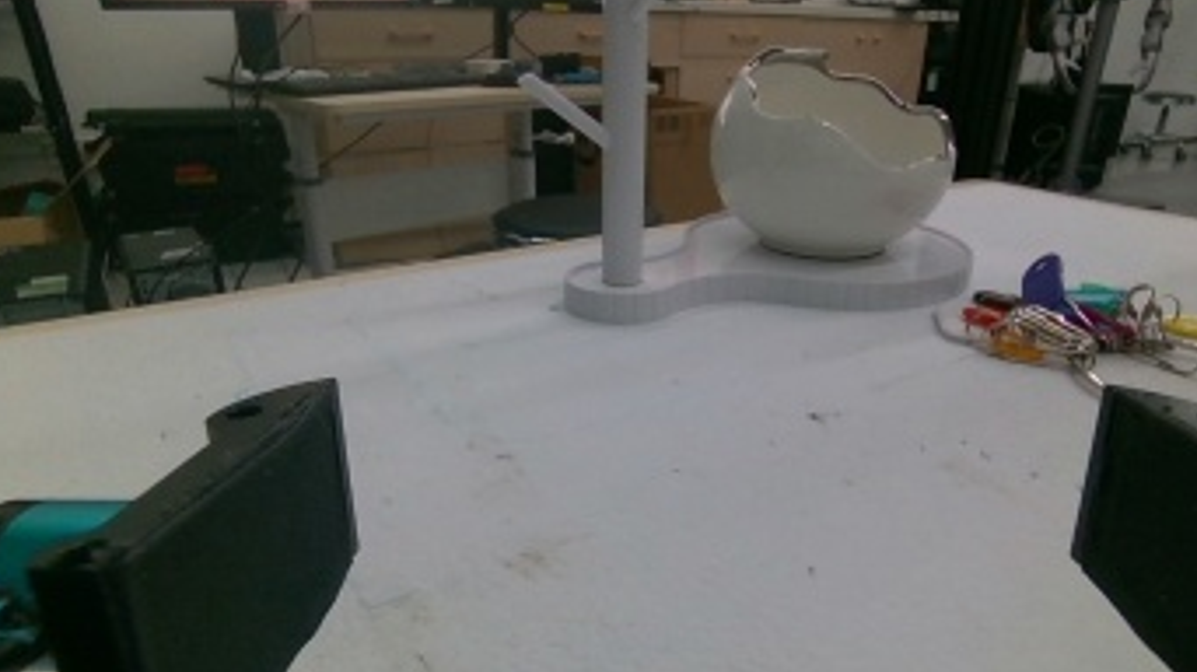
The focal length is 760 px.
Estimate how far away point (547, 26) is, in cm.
193.1
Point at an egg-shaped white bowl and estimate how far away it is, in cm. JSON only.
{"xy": [834, 155], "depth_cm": 37.6}
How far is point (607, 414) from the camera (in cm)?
27.9
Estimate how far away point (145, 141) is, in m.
2.13
